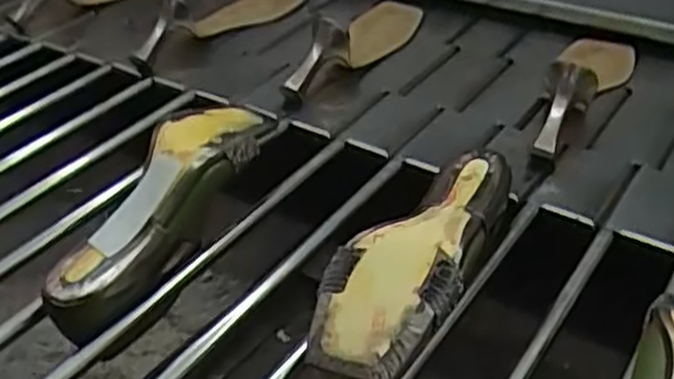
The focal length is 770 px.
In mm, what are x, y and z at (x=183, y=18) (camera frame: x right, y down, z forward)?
(-164, -182, 815)

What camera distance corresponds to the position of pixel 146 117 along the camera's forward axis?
2.441ft

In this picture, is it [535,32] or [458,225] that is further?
[535,32]

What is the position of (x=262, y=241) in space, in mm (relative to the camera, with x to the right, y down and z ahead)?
(-80, 55, 821)

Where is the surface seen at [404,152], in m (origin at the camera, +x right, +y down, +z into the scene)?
(0.062, -0.034, 0.694)

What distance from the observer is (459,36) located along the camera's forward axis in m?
0.883

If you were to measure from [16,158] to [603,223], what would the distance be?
0.541m

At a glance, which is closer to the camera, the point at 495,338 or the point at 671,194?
the point at 671,194

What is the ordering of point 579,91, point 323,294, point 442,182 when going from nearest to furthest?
point 323,294 < point 442,182 < point 579,91

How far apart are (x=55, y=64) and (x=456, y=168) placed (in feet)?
1.600

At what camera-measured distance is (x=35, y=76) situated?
2.678 ft

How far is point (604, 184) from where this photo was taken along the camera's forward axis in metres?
0.649

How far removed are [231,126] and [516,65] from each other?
353mm

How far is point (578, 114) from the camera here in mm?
711

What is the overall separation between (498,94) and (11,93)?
1.654ft

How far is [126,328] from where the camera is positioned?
554 mm

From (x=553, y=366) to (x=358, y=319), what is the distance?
33.1 cm

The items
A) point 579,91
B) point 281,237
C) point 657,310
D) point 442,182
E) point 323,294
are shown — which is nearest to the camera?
point 657,310

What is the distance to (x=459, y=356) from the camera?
0.735 meters

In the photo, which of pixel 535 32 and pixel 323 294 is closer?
pixel 323 294

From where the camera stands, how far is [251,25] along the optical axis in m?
0.898

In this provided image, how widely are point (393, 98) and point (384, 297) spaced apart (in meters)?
0.316

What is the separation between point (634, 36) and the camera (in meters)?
0.828
